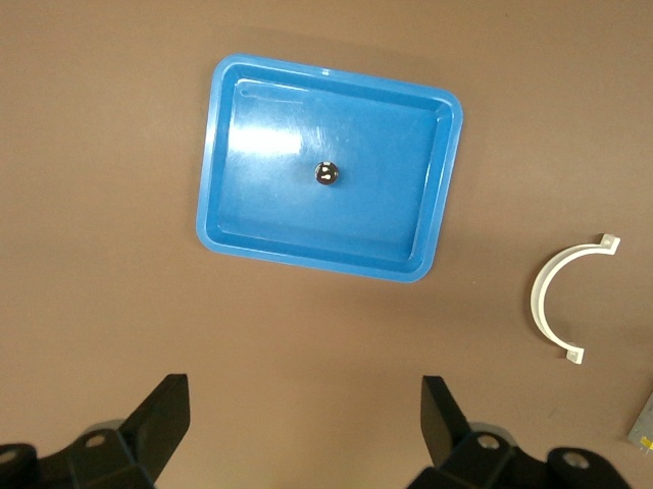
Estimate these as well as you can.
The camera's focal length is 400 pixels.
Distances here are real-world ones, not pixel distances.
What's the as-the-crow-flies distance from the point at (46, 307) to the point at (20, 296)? 3.9 centimeters
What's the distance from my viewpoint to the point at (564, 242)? 58.4 centimeters
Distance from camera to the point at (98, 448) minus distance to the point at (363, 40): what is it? -42.9 centimeters
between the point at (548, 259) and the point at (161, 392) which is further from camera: the point at (548, 259)
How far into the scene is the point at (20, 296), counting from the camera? 58.7 centimeters
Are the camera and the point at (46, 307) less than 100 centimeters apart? yes
